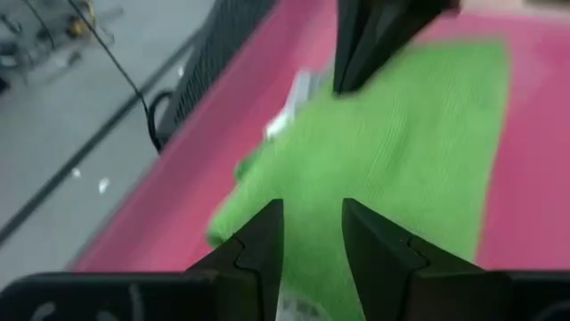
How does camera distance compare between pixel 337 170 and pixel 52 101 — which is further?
pixel 52 101

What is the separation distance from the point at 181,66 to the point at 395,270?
171.6 centimetres

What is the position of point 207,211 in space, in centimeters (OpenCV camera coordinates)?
(-5.4, 3.3, 19.5)

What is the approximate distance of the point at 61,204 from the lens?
3.847 ft

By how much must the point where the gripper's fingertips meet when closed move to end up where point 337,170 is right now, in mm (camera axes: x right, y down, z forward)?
(12, -16, 17)

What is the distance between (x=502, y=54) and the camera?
13.6cm

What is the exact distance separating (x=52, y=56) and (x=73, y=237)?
1335 millimetres

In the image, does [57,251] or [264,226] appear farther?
[57,251]

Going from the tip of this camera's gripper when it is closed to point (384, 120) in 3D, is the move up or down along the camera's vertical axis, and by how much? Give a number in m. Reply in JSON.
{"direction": "up", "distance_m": 0.039}

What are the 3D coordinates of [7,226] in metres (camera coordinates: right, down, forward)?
(-1.123, 0.255, 1.146)

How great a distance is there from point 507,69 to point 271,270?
14.5 cm

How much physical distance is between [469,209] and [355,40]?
0.340ft

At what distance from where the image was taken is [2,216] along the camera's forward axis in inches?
47.45

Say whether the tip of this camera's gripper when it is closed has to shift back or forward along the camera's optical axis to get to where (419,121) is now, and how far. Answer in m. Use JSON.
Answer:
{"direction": "forward", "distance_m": 0.025}

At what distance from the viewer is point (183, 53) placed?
163.4 centimetres

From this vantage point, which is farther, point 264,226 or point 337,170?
point 337,170

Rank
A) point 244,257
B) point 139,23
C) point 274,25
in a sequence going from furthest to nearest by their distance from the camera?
point 139,23
point 274,25
point 244,257

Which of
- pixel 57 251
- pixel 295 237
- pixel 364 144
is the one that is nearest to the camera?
pixel 295 237

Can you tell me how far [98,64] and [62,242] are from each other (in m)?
1.102

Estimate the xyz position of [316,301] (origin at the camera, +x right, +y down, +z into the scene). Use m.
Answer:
(0.010, 0.046, 0.096)

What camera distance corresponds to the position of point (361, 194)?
0.122 metres

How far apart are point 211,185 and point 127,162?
121.4cm

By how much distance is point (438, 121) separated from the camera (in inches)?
5.23

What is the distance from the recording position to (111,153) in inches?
50.39

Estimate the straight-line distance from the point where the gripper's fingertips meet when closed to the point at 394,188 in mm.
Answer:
40

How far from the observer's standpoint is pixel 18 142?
142.9 centimetres

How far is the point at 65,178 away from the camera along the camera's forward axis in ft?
4.091
